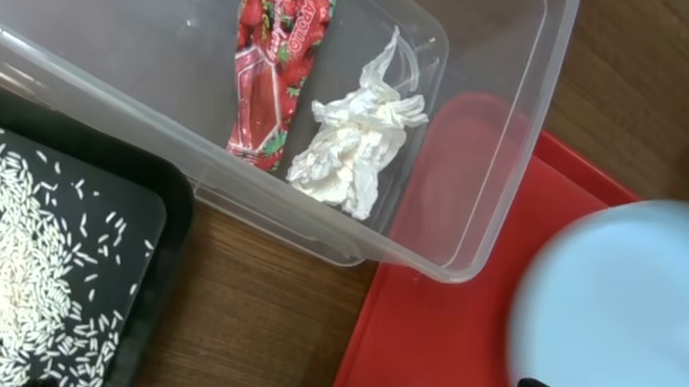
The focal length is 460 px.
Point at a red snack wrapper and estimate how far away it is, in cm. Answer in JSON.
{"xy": [285, 10], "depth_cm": 27.2}
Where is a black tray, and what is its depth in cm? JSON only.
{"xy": [141, 184], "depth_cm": 25.1}
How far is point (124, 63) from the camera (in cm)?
25.3
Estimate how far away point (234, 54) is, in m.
0.275
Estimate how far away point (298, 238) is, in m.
0.283
